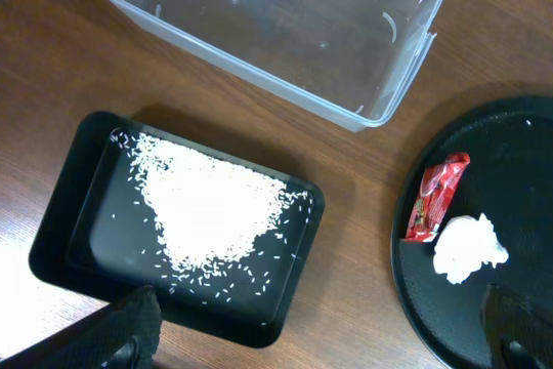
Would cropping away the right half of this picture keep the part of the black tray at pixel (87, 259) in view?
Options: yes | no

yes

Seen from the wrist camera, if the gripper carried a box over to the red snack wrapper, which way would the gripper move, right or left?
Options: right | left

right

